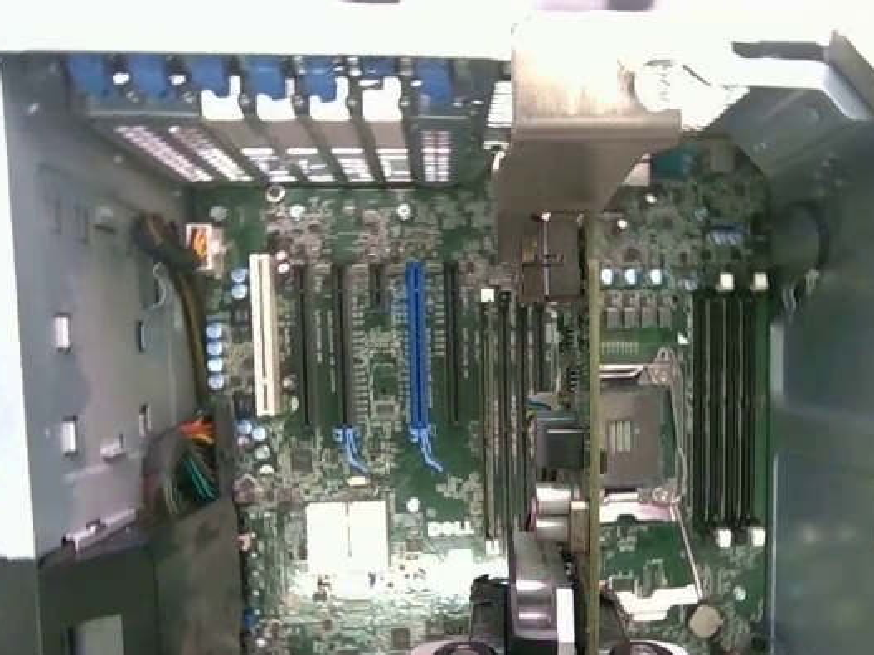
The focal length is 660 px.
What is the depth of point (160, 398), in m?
0.317
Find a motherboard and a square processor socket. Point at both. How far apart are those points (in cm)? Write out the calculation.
Motherboard: at (383, 368), depth ~ 36.5 cm
Square processor socket: at (631, 407), depth ~ 37.9 cm
Offset in the image plane ~ 14.2 cm
Depth offset = 37.9 - 36.5 = 1.4 cm
Distance = sqrt(offset in the image plane**2 + depth offset**2) = sqrt(14.2**2 + 1.4**2) = 14.3 cm
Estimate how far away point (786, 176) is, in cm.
32.8
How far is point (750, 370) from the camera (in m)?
0.384
